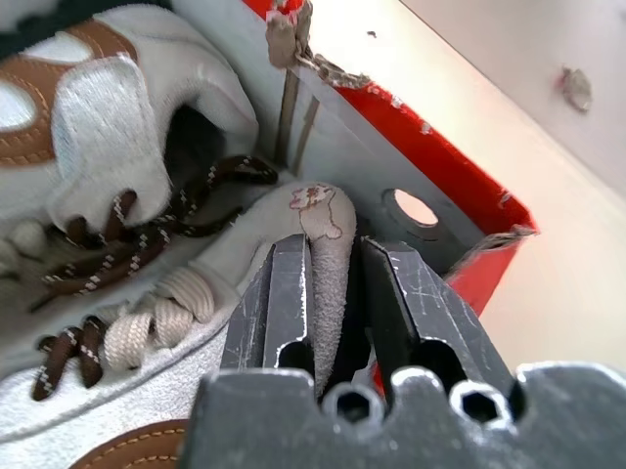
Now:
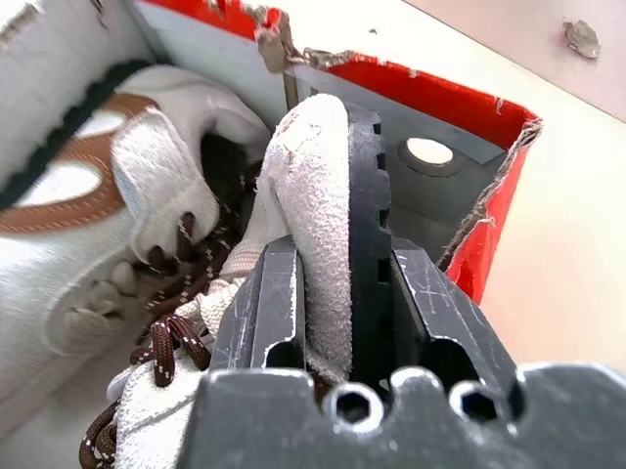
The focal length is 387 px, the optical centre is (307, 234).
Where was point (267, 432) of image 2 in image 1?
on the gripper
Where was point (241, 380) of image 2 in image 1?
on the gripper
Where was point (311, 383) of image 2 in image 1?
on the gripper
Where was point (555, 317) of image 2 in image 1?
hidden
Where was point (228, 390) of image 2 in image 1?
on the gripper
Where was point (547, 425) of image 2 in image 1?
on the gripper
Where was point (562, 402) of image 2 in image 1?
on the gripper
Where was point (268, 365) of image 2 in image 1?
on the gripper
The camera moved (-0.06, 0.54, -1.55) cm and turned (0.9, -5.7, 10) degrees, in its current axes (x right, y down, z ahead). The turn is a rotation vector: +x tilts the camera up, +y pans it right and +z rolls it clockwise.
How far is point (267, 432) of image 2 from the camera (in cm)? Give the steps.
In image 1: it moves with the camera, so can't triangulate
Depth ≈ 4.7 cm
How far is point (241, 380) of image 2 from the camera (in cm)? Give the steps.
In image 1: it moves with the camera, so can't triangulate
Depth ≈ 5.3 cm
